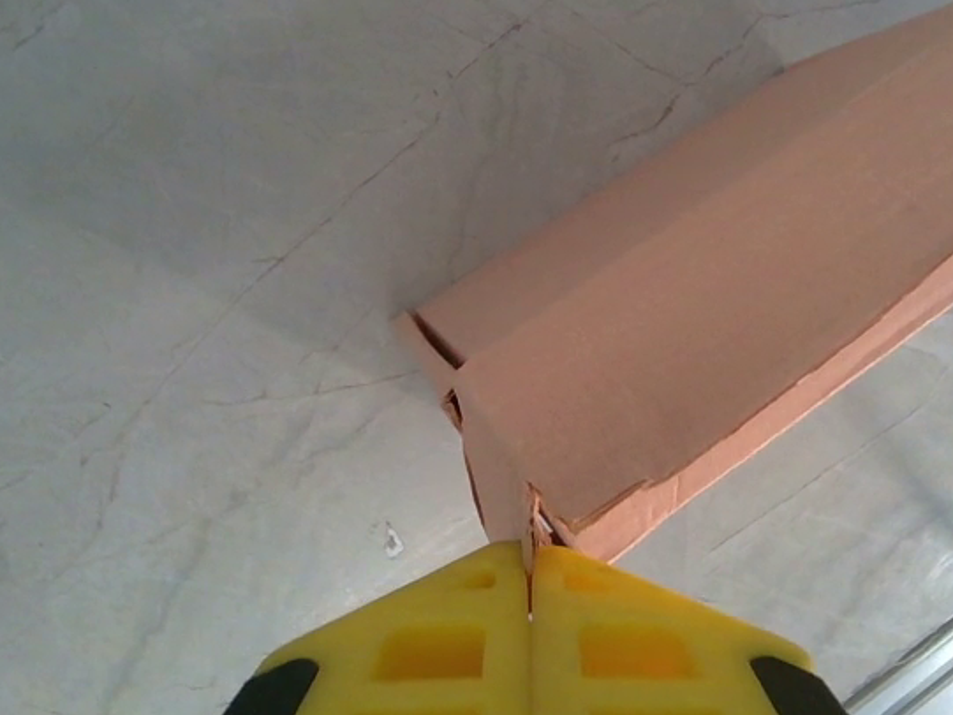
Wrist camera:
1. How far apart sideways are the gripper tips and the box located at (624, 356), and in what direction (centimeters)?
1.3 cm right or so.
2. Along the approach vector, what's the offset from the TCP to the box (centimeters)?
1.8 cm in the pointing direction.
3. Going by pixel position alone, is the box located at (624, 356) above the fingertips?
Yes.
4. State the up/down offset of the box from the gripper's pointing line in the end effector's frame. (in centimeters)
Just 2.5 cm up.
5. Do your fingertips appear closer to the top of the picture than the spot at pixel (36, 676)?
Yes.
